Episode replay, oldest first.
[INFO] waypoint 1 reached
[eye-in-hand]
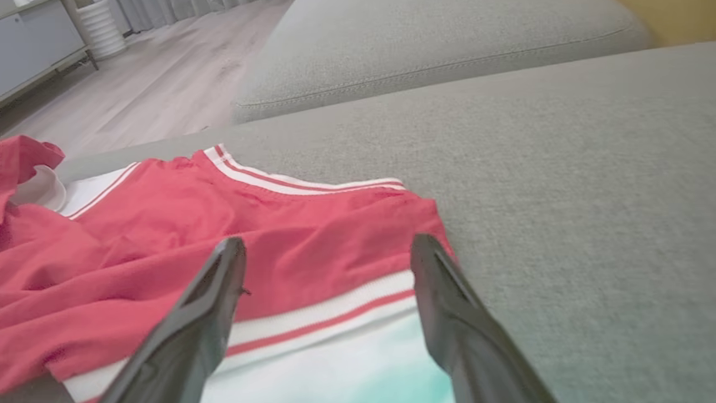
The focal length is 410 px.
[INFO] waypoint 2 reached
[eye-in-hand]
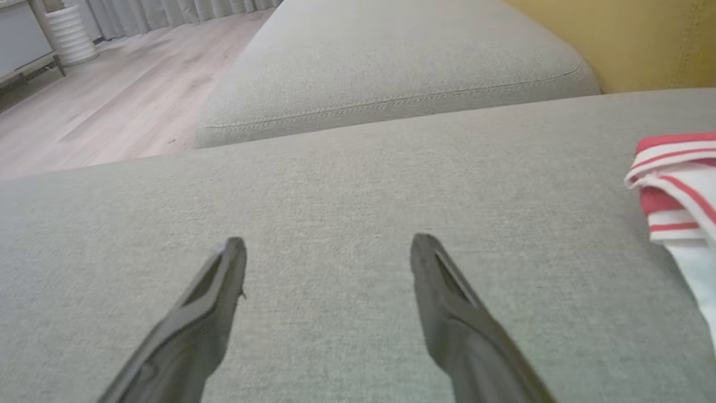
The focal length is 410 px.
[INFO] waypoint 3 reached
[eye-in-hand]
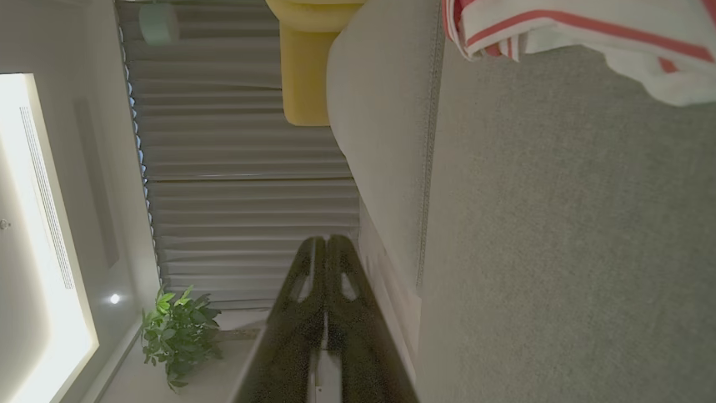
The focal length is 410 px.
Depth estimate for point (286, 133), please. 362.4 cm
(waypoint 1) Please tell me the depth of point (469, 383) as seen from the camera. 7.3 cm
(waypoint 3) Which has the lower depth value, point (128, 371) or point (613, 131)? point (613, 131)
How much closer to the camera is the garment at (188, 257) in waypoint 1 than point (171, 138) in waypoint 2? 120.9 cm
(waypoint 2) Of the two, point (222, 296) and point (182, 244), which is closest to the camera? point (222, 296)
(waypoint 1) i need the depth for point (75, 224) 23.3 cm
